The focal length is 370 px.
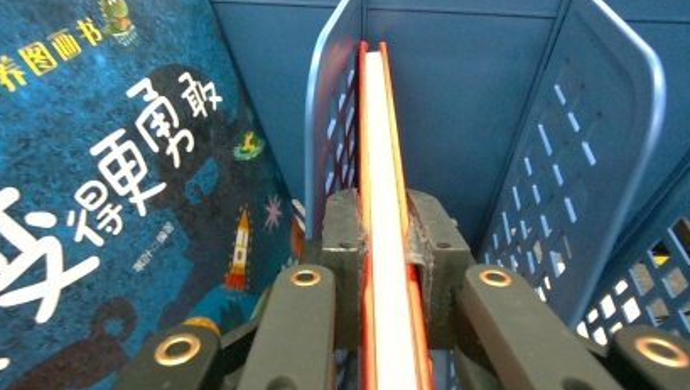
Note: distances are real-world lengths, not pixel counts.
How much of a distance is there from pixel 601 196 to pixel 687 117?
0.354ft

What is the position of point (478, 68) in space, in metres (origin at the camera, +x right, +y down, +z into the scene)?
(0.060, -0.057, 0.163)

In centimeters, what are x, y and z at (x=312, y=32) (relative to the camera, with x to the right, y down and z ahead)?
(-1.5, -7.4, 16.6)

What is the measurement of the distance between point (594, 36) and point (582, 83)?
1.5 cm

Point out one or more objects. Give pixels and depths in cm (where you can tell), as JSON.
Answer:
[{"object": "blue divider", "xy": [328, 120]}, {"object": "red book", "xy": [383, 188]}, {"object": "dark blue picture book", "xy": [118, 188], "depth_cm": 12.2}]

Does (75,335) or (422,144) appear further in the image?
(422,144)

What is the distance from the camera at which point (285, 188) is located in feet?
0.777

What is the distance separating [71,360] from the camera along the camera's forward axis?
0.108 m

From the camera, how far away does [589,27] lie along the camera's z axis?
120 mm

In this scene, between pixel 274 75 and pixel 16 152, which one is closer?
pixel 16 152

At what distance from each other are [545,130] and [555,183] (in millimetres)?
27

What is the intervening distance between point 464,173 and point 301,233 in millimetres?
121

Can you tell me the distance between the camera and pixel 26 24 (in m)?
0.095

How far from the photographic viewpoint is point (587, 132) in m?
0.114

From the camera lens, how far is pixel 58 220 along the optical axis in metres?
0.104

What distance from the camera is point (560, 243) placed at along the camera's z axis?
122mm

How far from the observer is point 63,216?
10.5cm

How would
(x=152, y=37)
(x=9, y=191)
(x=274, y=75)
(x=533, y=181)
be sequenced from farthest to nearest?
(x=274, y=75) → (x=533, y=181) → (x=152, y=37) → (x=9, y=191)
